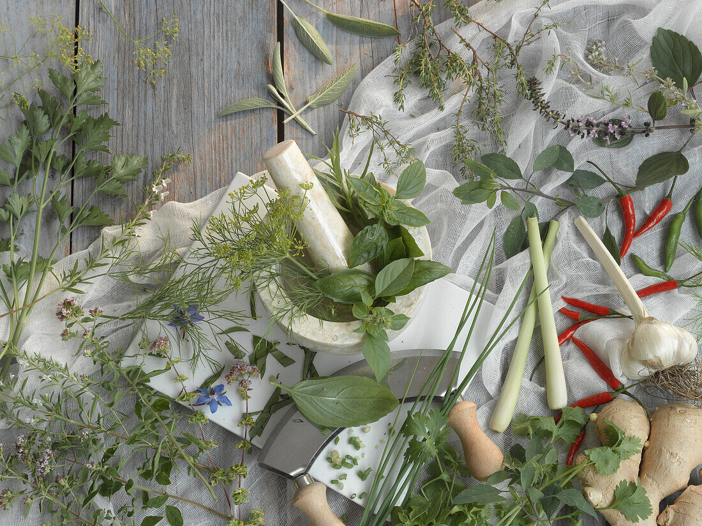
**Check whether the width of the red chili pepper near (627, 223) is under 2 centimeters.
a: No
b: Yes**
b

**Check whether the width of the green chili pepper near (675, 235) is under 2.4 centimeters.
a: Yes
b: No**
a

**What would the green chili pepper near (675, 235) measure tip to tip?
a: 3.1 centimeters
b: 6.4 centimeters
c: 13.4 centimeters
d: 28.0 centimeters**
b

